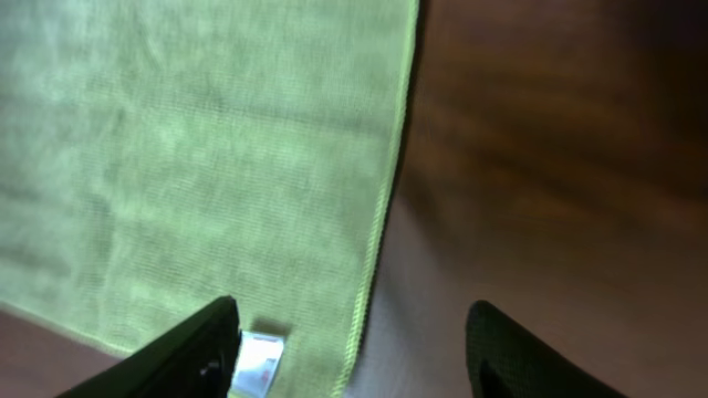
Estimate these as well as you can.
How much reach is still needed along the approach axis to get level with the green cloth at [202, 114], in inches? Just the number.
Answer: 4.6
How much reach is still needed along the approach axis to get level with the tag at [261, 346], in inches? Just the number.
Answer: 2.4
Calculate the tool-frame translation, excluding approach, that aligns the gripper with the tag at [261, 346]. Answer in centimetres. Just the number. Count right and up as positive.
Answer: -4.6, -7.4
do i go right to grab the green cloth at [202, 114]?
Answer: no
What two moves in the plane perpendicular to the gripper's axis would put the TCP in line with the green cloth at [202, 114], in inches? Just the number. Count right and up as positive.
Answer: -3.1, 1.3
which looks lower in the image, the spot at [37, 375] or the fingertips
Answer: the spot at [37, 375]
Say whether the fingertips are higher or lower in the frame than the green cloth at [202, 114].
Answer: lower
